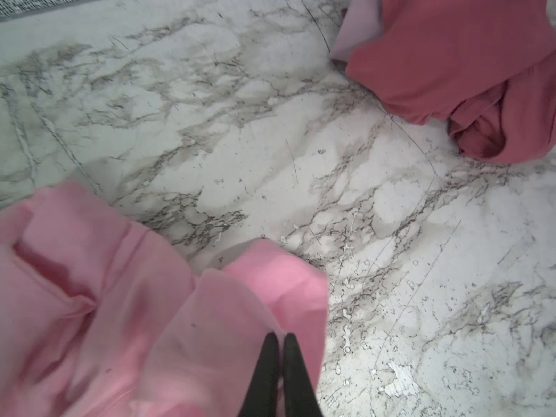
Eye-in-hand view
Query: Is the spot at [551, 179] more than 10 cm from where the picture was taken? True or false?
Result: True
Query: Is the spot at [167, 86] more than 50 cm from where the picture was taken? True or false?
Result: False
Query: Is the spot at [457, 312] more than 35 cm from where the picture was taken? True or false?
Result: False
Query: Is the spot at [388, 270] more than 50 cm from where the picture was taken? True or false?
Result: False
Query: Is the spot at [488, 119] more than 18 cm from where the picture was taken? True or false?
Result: True
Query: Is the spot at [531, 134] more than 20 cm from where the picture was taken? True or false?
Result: True
